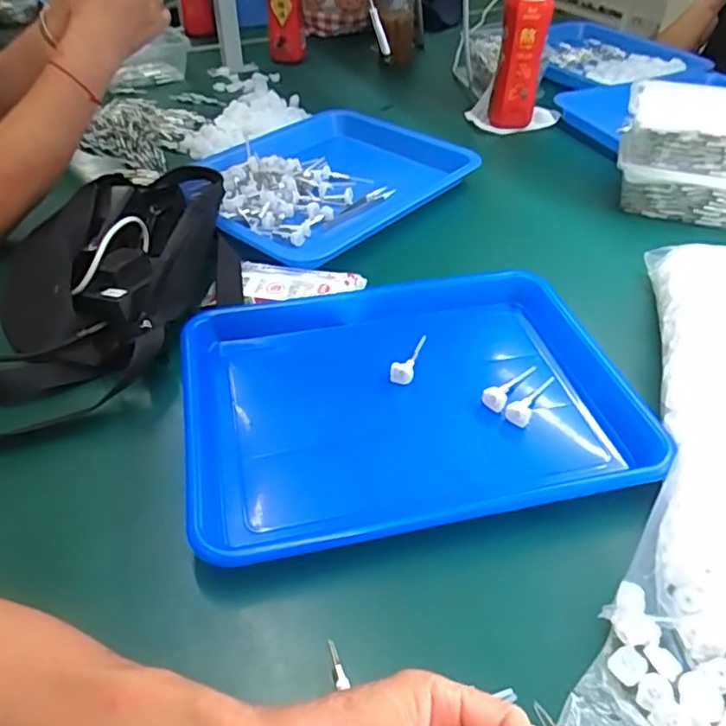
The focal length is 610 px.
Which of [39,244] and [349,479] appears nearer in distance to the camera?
[349,479]

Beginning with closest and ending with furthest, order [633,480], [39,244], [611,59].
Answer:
1. [633,480]
2. [39,244]
3. [611,59]

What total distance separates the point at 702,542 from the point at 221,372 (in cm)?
37.7

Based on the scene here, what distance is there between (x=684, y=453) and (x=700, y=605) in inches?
4.30

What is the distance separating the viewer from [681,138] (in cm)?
65.5

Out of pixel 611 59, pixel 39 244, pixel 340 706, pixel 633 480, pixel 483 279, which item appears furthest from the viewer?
pixel 611 59

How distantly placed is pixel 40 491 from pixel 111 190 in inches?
13.48

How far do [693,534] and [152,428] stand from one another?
1.290 ft

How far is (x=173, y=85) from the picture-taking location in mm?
1016

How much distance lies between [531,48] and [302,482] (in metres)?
0.729

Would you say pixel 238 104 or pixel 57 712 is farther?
pixel 238 104

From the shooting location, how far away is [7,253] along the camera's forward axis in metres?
0.652

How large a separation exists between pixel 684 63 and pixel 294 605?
118.0 cm

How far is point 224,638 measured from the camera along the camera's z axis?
1.150ft

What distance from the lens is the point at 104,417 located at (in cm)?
48.1

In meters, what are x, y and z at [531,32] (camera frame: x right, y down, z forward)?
(0.231, -0.452, 0.837)

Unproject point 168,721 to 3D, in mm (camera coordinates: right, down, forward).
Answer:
(-81, 149, 255)

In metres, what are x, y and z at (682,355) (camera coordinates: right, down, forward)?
(0.245, -0.006, 0.469)

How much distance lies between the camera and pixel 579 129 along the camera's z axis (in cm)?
94.3

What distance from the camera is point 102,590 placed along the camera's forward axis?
1.228ft

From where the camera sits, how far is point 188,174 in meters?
0.677

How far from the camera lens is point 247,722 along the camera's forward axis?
246 mm

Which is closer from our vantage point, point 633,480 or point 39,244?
point 633,480
